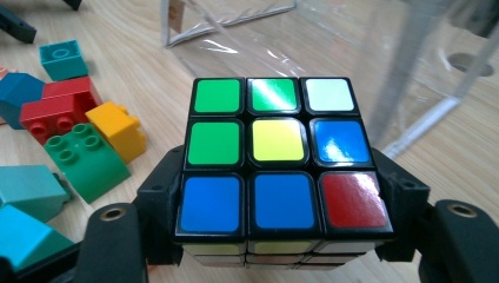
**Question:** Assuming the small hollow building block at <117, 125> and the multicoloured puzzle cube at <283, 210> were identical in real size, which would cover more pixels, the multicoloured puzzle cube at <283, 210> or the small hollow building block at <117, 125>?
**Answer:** The multicoloured puzzle cube

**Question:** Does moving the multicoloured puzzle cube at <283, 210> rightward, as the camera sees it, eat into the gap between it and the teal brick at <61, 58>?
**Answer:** No

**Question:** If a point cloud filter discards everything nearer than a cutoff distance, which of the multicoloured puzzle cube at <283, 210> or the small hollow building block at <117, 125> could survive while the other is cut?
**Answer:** The small hollow building block

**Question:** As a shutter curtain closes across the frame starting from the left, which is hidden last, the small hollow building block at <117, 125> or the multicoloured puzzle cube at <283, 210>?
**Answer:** The multicoloured puzzle cube

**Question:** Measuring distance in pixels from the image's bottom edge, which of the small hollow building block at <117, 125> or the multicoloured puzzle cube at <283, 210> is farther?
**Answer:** The small hollow building block

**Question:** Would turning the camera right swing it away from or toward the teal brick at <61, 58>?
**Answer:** Away from

